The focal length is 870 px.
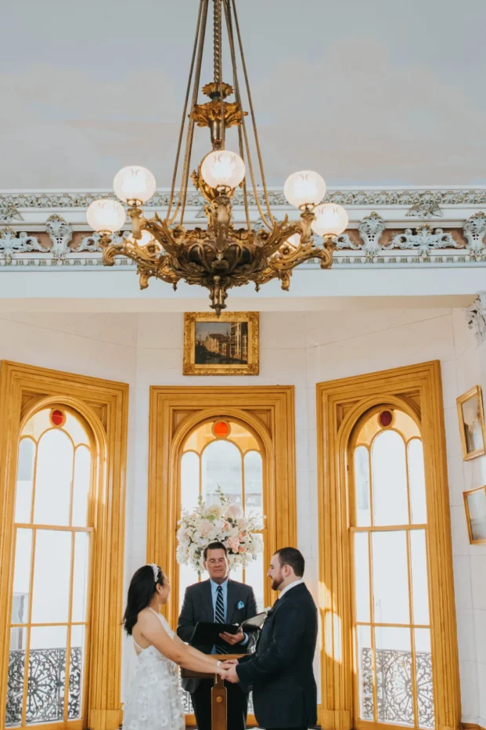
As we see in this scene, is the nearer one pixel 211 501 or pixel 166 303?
pixel 166 303

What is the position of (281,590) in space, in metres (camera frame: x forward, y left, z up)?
(5.04, -0.22, -1.28)

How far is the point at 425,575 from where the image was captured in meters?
8.48

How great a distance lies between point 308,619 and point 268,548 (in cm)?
457

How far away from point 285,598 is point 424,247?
3383mm

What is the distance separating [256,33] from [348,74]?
0.75 metres

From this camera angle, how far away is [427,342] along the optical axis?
334 inches

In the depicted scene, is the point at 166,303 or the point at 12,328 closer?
the point at 166,303

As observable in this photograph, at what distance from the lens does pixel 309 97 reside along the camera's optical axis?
6.40 metres

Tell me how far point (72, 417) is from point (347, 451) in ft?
9.57

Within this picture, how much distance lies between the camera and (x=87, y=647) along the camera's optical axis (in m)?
8.78

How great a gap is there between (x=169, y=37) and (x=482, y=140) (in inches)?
98.9

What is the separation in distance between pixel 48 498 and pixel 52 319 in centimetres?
181

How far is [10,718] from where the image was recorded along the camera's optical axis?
8.14 metres

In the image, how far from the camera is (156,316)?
9.50 metres

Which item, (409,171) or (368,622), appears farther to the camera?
(368,622)

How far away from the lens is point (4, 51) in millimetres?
6080

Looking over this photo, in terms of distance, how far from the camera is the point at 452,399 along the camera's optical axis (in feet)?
26.8

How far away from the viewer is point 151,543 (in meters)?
9.04

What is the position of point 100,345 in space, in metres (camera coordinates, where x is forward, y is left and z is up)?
(9.19, 1.52, 0.22)

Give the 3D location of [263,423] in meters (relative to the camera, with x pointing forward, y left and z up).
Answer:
(9.44, -0.22, -0.62)
